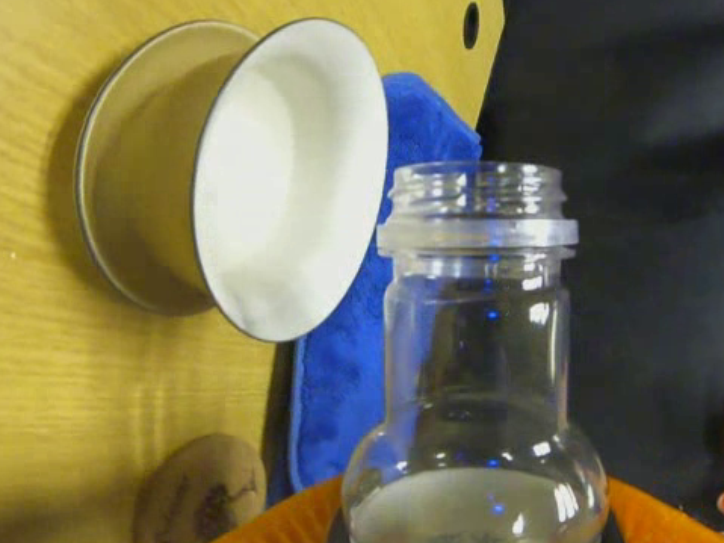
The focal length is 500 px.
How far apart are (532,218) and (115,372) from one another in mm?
173

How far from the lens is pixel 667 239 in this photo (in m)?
0.412

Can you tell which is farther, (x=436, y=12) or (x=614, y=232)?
(x=614, y=232)

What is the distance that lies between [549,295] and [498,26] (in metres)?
0.607

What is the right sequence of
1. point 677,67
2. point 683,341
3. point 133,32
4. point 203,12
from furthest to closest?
point 677,67 > point 683,341 > point 203,12 > point 133,32

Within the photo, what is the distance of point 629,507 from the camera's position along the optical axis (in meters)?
0.093

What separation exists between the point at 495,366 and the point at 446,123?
0.316 metres

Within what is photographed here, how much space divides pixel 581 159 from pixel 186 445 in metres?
0.511

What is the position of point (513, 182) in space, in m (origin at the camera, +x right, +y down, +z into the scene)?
(0.027, -0.018, 0.081)

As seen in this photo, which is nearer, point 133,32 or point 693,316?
point 133,32

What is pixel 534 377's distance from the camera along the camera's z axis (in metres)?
0.085

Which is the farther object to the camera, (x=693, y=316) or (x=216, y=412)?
(x=693, y=316)

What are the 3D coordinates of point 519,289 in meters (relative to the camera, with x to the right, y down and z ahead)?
(0.028, 0.004, 0.083)

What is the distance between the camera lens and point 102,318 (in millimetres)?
167

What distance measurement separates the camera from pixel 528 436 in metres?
0.083

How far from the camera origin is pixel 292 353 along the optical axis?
0.915ft

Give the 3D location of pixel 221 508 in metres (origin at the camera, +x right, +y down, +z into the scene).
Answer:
(-0.078, 0.132, 0.209)

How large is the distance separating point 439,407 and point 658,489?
1.302 ft

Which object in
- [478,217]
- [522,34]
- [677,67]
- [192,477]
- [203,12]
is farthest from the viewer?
[522,34]

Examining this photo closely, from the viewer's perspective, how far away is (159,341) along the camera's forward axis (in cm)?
19.5

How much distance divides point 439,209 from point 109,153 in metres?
0.095

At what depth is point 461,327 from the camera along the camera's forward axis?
86 mm

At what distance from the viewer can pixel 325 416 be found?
27.7cm
